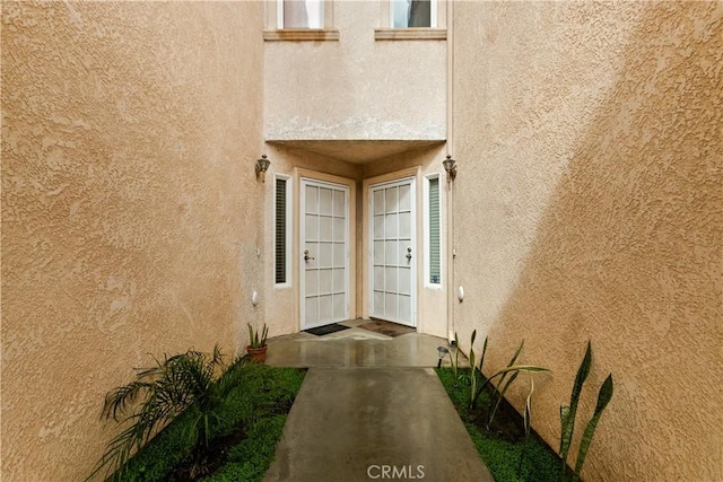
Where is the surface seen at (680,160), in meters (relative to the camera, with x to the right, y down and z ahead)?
(1.15, -0.29, 1.09)

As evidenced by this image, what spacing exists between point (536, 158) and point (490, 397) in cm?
190

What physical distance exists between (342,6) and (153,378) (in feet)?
15.3

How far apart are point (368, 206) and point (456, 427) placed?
11.6ft

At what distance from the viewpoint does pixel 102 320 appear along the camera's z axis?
1.55 m

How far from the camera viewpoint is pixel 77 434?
139 centimetres

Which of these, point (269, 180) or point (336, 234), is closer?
point (269, 180)

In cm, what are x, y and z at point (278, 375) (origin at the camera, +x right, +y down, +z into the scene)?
(-79, 129, 291)

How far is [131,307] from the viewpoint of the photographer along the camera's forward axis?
175 centimetres

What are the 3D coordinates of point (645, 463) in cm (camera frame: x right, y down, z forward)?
(112, 88, 120)

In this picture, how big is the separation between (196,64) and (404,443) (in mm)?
3165

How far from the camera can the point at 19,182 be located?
3.83ft

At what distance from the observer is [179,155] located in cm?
220

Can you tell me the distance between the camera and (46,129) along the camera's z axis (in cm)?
127

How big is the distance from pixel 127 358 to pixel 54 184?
0.98m

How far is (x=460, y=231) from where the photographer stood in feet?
11.5

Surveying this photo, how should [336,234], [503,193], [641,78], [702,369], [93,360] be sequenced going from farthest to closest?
[336,234], [503,193], [93,360], [641,78], [702,369]

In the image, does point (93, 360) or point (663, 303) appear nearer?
point (663, 303)

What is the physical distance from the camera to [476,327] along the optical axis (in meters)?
3.07

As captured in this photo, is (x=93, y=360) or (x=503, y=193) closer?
(x=93, y=360)

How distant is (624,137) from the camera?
4.38 ft

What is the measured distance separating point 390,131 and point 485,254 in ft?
6.85

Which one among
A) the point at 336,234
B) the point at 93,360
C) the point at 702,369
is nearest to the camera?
the point at 702,369
